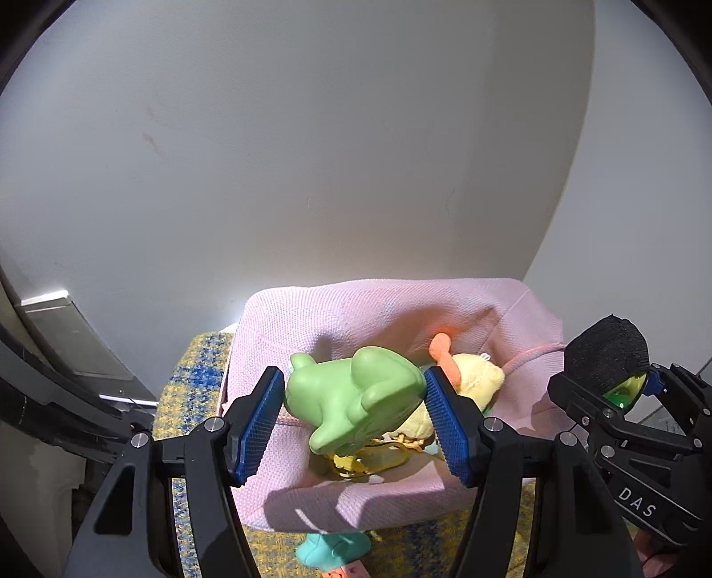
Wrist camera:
[INFO] yellow-and-blue checked cloth (x, y): (191, 395)
[INFO] open pink fabric basket pixel: (356, 311)
[INFO] the yellow plush duck at (478, 377) range from camera: 21.7 centimetres
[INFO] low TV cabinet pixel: not visible
[INFO] the white wall at (311, 155) depth (from camera): 26.5 centimetres
